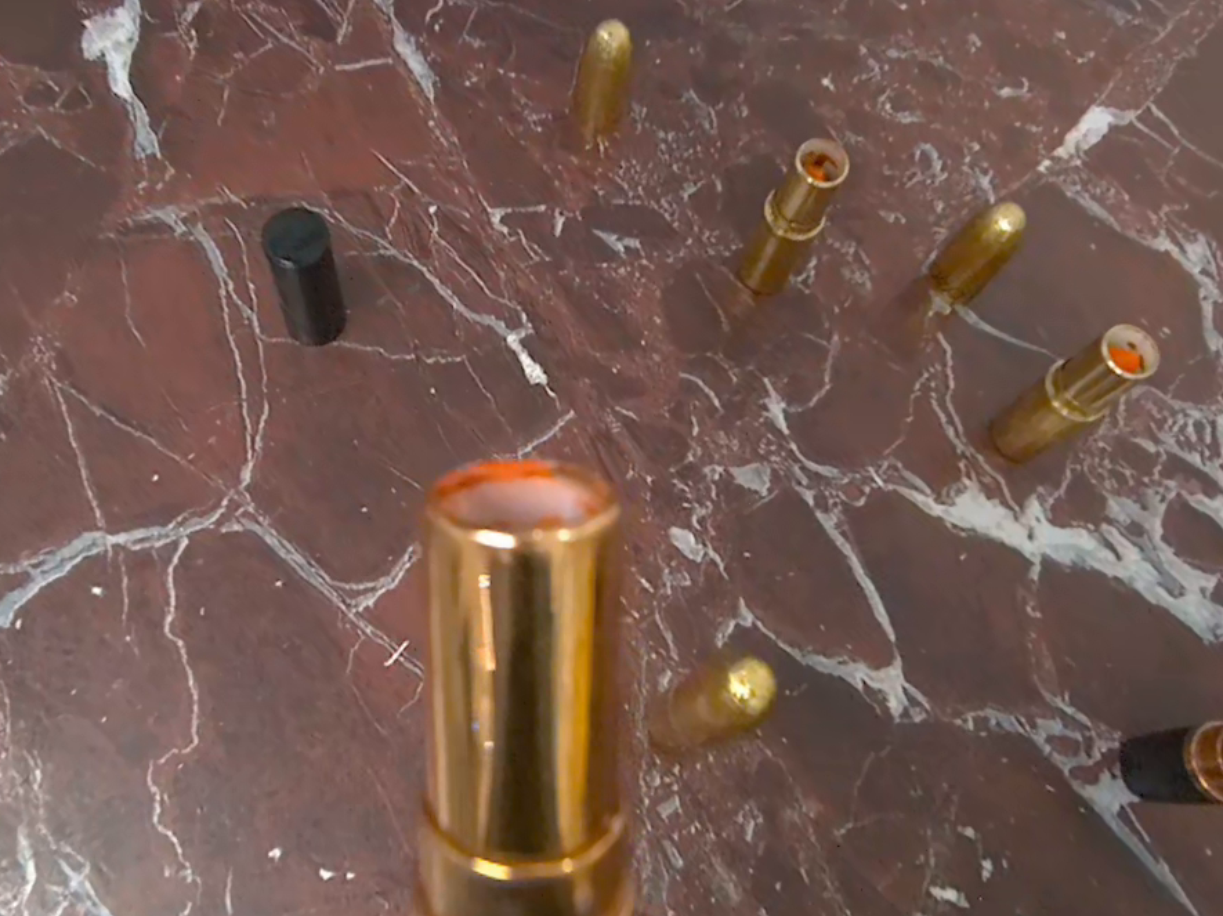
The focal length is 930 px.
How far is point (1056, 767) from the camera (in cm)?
28.3
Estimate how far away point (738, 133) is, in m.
0.36
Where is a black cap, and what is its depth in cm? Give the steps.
Pixel: (300, 236)
Endpoints: (289, 207), (317, 344)
Apparent size = sqrt((317 - 289)**2 + (344 - 207)**2) = 140 px
Real size ~ 4.4 cm
Depth = focal length * real size / apparent size = 930 * 4.4 / 140 = 29.2 cm
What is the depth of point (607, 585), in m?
0.07
